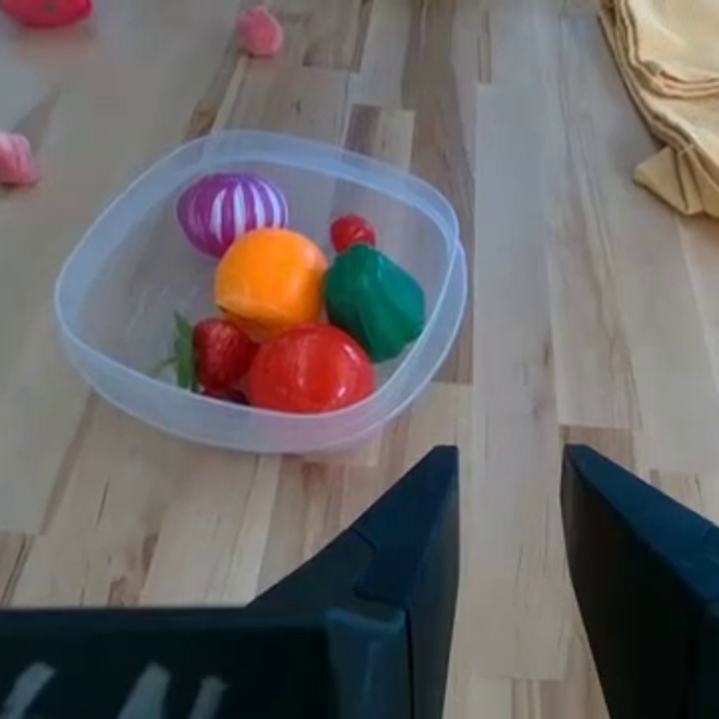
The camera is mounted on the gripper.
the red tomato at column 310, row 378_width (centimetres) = 5.3
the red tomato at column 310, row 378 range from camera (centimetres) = 27.5
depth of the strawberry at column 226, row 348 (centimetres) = 29.4
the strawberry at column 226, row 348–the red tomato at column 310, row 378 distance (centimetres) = 4.8
